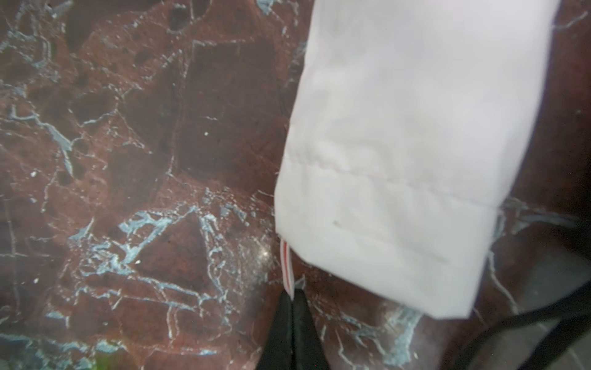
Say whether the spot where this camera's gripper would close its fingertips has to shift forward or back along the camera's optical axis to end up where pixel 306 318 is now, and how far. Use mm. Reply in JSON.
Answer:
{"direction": "back", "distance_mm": 21}

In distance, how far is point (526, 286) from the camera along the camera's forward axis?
0.084 m

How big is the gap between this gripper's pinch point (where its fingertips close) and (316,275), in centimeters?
1.6

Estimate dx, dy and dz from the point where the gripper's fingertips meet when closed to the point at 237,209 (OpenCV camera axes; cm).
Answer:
(-2.7, -3.8, 0.6)

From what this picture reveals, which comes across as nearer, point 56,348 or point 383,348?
point 383,348

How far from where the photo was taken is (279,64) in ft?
0.313

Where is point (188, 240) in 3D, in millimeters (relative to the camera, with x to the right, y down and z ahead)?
(-52, 28, 106)

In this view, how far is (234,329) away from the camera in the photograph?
10.4 centimetres

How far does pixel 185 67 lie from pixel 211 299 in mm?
109

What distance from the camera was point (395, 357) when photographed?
9.2cm

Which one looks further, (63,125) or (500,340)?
(63,125)

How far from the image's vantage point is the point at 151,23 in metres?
0.104

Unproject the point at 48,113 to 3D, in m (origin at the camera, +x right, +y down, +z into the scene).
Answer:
(-0.136, -0.036, 0.116)

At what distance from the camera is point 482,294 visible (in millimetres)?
86

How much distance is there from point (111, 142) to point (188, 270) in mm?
76

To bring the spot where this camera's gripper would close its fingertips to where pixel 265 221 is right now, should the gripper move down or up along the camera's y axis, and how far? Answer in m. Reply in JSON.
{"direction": "up", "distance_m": 0.033}

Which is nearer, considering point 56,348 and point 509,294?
point 509,294

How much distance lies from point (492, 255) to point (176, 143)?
150 millimetres

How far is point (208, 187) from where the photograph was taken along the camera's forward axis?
103 millimetres

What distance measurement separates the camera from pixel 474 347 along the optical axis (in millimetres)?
87

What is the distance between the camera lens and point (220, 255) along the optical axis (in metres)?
0.103

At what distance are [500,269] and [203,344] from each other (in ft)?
0.460

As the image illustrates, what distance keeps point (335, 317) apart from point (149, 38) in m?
0.156

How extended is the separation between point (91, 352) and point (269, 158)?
0.144 m

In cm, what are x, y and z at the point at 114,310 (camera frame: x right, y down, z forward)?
(-9.7, 6.5, 11.4)
